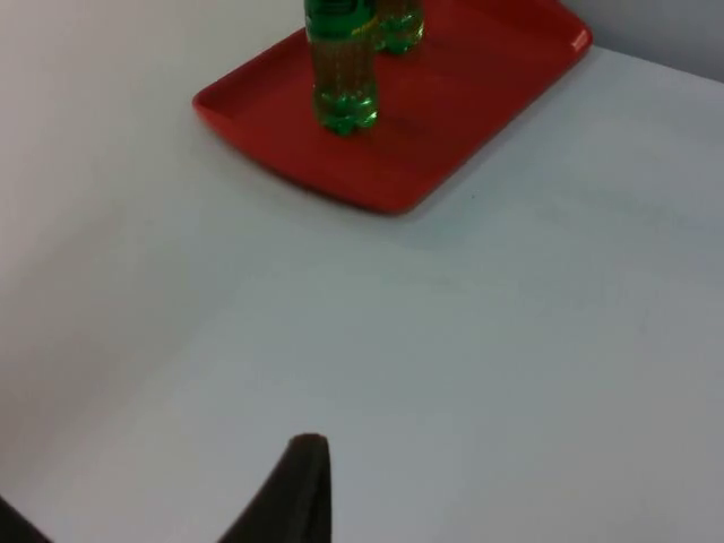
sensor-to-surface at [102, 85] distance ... 28 in.
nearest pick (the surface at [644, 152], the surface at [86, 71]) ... The surface at [644, 152].
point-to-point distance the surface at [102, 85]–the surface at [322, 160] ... 10 in.
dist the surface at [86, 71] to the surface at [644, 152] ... 22 in.
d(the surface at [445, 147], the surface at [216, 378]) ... 12 in.
